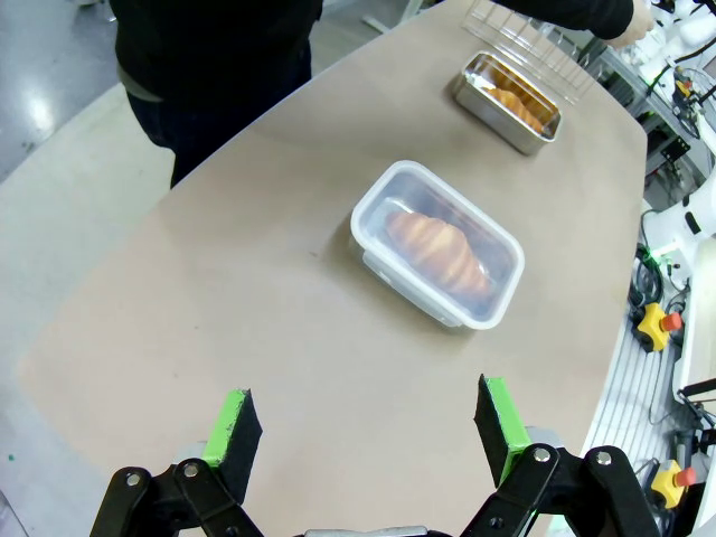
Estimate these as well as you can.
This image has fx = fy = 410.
Tell which is farther away: pixel <604, 250> or the bread roll near <434, 245>.
pixel <604, 250>
Depth check: which is nearer the camera, pixel <290, 518> or pixel <633, 73>?
pixel <290, 518>
depth from camera for pixel <685, 180>
Report lengths in millimeters.
2318 millimeters
Determine whether pixel <188, 383> is positioned farther from the camera than pixel <674, 124>. Write 1 for yes and 0 for no.
0
If I'm looking through this camera, how far away is pixel <457, 406>? Report lengths in millimeters.
422 millimeters
What's the as-the-crow-flies distance from pixel <685, 180> to the bread roll near <434, 245>? Report lengths in millimeters.
3131 millimeters
What's the spatial distance between pixel <633, 73> and pixel <457, 406>? Report lengths in millimeters.
1809 millimeters
